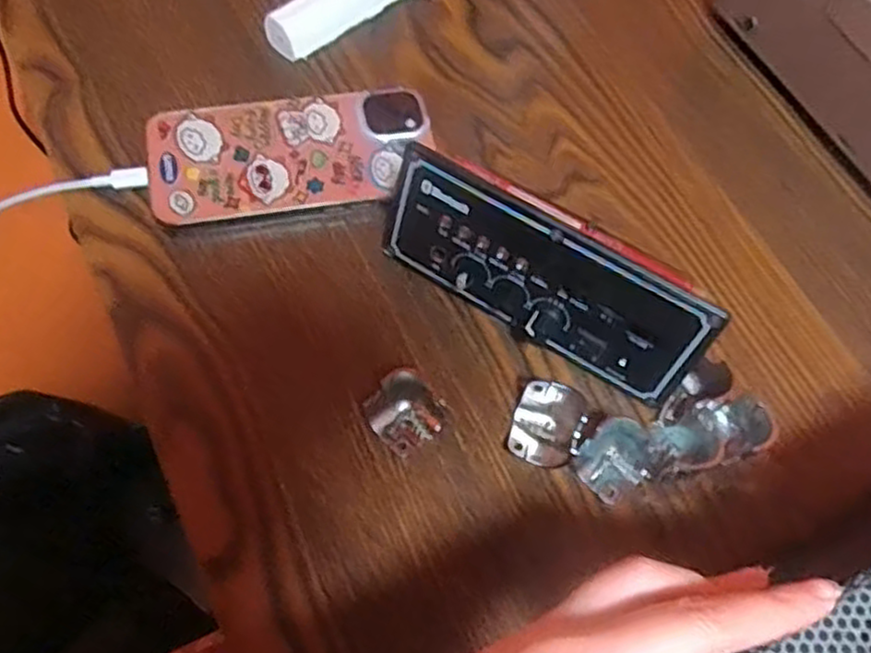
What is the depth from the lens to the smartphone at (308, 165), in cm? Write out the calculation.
Edge pixels: (147, 174), (434, 141)
Real size across the view ≈ 14.6 cm
Apparent size = √((434 - 147)² + (174 - 141)²) = 289 px
Focal length ≈ 730 px
Distance from the camera = focal length · real size / apparent size = 730 · 14.6 / 289 = 36.9 cm
